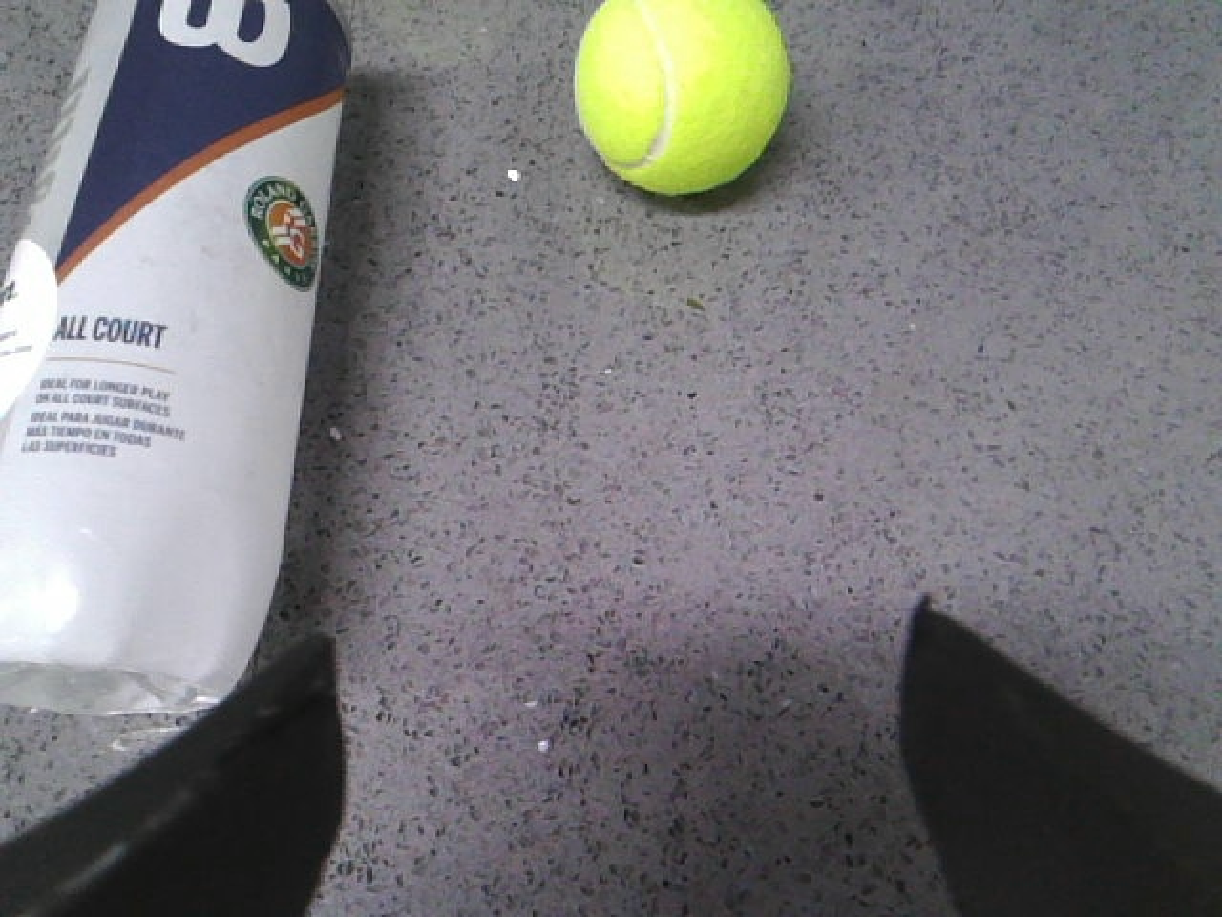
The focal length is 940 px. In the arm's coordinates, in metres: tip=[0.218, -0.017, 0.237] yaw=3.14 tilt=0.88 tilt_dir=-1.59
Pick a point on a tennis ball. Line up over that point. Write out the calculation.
Tennis ball: at (680, 81)
Spot straight below the gripper: (618, 833)
Gap right in the picture ≈ 0.021 m
Gap up in the picture ≈ 0.192 m
Picture right, in the arm's axes = (cos(yaw), sin(yaw)) = (cos(3.14), sin(3.14)) = (-1.000, 0.002)
Picture up, in the arm's axes = (-sin(yaw), cos(yaw)) = (-0.002, -1.000)
Move = gap right · picture right + gap up · picture up = 0.021 · (-1.000, 0.002) + 0.192 · (-0.002, -1.000) = (-0.021, -0.192) m
Target = tip + move = (0.218, -0.017) + (-0.021, -0.192) = (0.197, -0.209) m
Distance to move = √((-0.021)² + (-0.192)²) = 0.193 m
Lined up before the move (within 0.02 m)? 0.193 ≥ 0.02, so no
